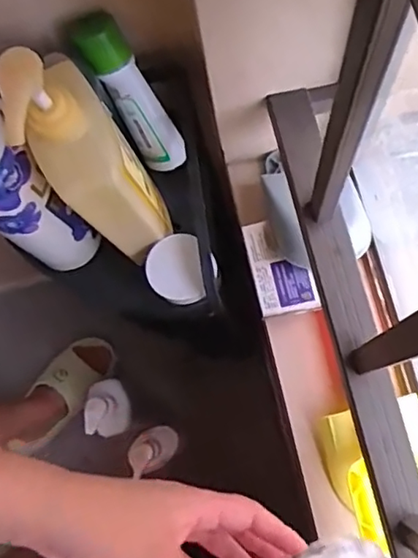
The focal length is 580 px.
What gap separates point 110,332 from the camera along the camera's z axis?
1.255 m

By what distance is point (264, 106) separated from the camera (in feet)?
1.728

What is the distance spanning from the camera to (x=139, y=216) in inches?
20.14

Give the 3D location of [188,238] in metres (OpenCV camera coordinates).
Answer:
(-0.019, -0.040, 0.570)

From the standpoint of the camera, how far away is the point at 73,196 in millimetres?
427

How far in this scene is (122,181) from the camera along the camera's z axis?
0.442 m

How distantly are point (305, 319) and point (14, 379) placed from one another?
884mm

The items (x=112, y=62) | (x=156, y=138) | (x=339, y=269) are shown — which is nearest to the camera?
(x=339, y=269)

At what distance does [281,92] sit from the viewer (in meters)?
0.509

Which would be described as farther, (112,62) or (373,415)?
(112,62)

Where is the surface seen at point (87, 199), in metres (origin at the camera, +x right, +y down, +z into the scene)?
(-0.088, -0.059, 0.437)

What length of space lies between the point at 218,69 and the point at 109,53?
0.376 feet

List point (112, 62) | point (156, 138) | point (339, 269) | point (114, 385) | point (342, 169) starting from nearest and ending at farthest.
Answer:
1. point (342, 169)
2. point (339, 269)
3. point (112, 62)
4. point (156, 138)
5. point (114, 385)

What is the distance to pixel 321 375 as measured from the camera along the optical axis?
0.615 metres

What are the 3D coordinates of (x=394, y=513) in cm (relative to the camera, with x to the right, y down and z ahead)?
(14.1, 17.7, 42.4)

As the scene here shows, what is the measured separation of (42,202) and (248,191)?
0.229m

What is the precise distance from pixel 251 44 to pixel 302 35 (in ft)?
0.136

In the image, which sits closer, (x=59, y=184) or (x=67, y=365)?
(x=59, y=184)

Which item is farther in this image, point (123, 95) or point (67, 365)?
point (67, 365)

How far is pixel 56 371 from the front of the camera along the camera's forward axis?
46.17 inches

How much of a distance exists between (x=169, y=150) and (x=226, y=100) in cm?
13.4

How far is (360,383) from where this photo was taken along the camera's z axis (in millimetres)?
451

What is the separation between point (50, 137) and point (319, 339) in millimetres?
351
